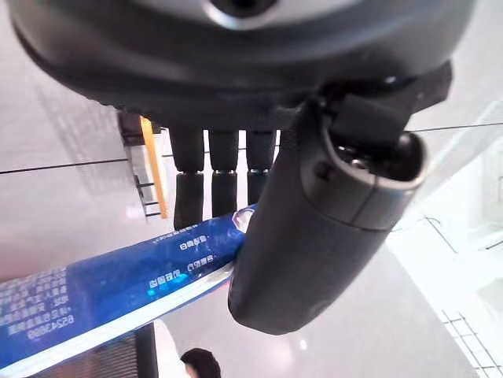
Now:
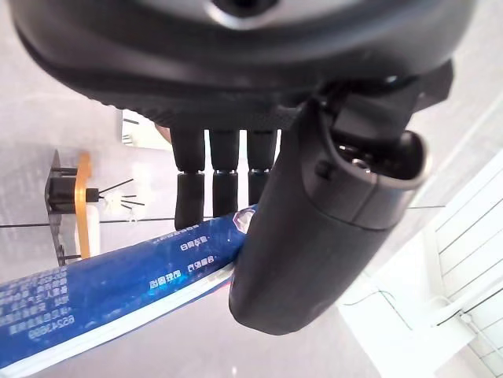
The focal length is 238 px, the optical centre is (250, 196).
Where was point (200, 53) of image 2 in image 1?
on the gripper
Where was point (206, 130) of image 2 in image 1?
on the gripper
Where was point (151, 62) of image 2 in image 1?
on the gripper
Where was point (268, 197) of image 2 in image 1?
on the gripper
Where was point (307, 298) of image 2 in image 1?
on the gripper
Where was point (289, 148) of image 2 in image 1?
on the gripper
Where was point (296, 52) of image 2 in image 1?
on the gripper
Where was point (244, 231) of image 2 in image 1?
on the gripper
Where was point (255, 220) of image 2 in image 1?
on the gripper
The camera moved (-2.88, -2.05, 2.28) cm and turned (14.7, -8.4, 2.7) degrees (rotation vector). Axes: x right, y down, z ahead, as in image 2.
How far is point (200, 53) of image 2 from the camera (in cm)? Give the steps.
Same point in image 1: it moves with the camera, so can't triangulate
Depth ≈ 4.3 cm
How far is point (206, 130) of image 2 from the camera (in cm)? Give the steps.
Same point in image 1: it moves with the camera, so can't triangulate
Depth ≈ 5.5 cm
